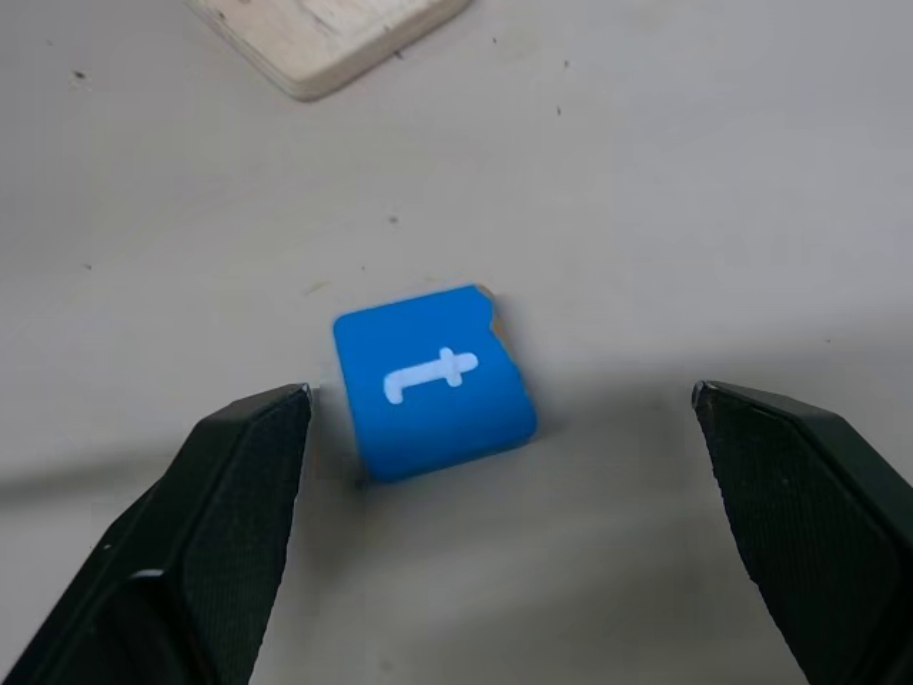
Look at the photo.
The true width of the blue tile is 1 in.
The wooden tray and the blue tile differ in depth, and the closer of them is the blue tile.
